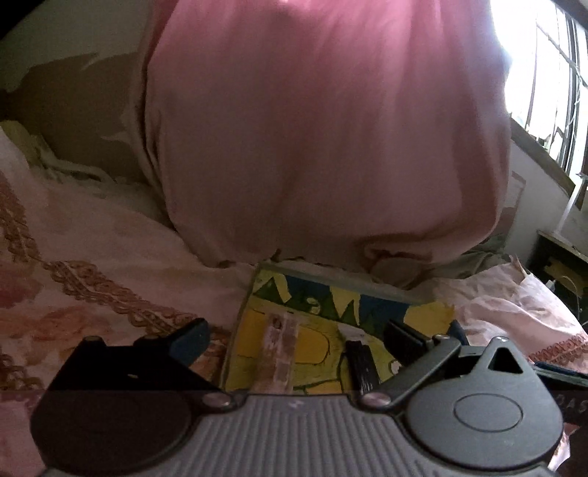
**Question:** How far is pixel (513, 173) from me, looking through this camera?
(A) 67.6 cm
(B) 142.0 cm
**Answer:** (A)

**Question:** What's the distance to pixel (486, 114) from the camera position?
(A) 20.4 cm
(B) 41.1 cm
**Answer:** (B)

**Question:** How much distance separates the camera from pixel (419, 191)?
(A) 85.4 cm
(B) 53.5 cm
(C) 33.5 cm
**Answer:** (B)

